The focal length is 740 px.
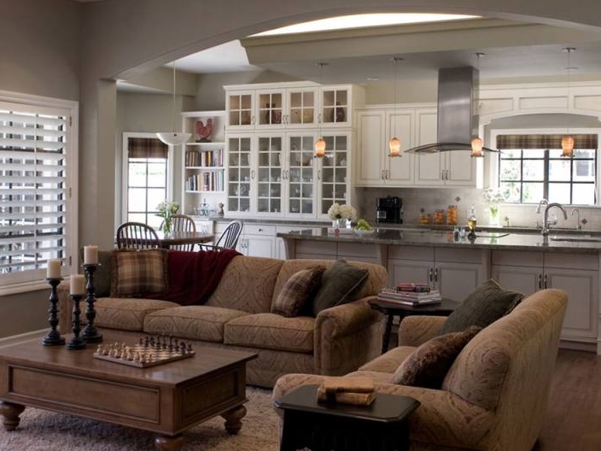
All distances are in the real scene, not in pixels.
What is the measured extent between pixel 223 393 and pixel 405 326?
1175 millimetres

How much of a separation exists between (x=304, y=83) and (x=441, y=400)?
766cm

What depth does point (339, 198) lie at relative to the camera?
32.6 ft

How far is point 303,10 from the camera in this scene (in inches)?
216

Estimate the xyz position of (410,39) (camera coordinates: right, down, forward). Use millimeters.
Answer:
(1041, -1762, 7039)

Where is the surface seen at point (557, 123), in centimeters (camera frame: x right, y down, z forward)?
(324, -129, 935)

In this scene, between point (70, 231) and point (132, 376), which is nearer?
point (132, 376)

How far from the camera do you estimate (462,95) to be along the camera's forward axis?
7.79 m

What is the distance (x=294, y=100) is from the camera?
10121mm

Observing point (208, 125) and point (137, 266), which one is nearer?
point (137, 266)

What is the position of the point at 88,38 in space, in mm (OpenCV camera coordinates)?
(-1890, -1662, 6650)

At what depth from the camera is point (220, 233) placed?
1049 centimetres

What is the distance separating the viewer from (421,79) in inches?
346

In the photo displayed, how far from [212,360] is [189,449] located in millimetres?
468

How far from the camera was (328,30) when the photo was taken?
735cm

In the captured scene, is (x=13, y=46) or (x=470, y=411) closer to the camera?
(x=470, y=411)

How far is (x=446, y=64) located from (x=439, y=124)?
27.3 inches

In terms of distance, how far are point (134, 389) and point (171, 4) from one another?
3.64m

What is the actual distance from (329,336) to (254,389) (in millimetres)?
725

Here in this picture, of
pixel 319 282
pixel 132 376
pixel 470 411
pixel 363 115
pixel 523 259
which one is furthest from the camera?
pixel 363 115

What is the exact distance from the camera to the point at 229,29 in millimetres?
5873

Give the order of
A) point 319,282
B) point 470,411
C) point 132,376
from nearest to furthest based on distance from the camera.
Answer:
point 470,411 < point 132,376 < point 319,282

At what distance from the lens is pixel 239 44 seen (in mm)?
8810
